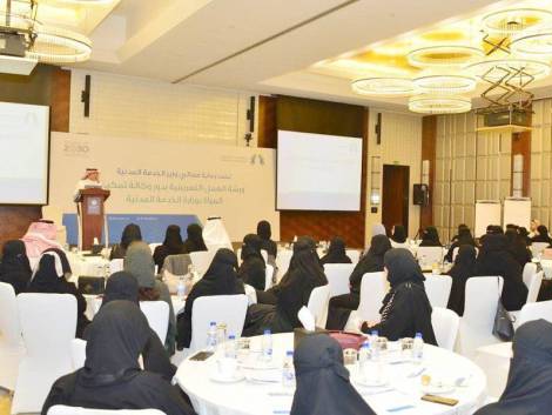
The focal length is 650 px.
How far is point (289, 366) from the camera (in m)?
3.150
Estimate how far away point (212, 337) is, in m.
3.928
